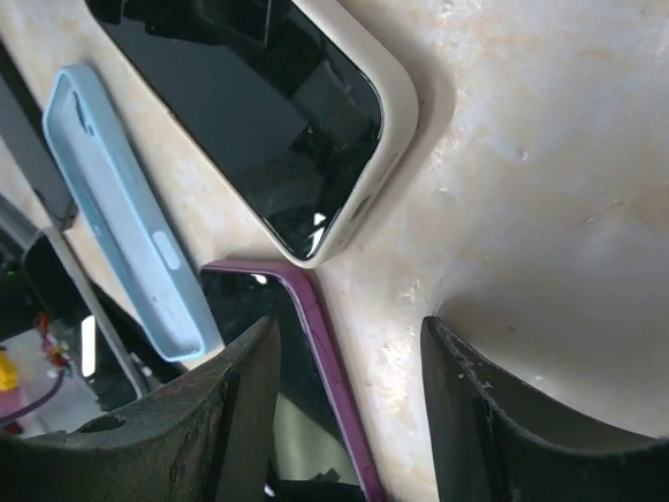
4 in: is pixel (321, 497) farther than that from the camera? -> Yep
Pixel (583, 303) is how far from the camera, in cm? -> Estimated at 11.2 cm.
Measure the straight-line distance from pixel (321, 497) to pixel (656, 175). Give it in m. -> Straight line: 0.195 m.
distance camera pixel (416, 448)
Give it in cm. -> Maybe 17.7 cm.
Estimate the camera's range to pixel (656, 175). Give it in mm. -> Estimated at 92 mm.
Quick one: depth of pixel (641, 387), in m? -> It's roughly 0.109 m from the lens.
